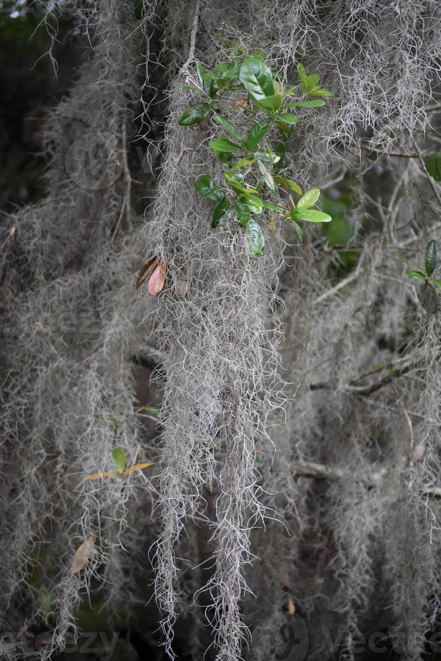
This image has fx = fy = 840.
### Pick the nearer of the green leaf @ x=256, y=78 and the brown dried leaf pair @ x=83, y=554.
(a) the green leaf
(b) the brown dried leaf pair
a

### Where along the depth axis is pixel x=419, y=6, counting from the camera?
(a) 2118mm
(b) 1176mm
b

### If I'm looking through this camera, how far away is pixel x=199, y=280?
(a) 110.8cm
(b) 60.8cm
a

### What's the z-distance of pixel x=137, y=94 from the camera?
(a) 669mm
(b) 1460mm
b

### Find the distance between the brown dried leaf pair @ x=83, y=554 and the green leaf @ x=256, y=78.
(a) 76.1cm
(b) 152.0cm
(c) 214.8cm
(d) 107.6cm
a

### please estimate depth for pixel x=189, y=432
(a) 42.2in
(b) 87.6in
a

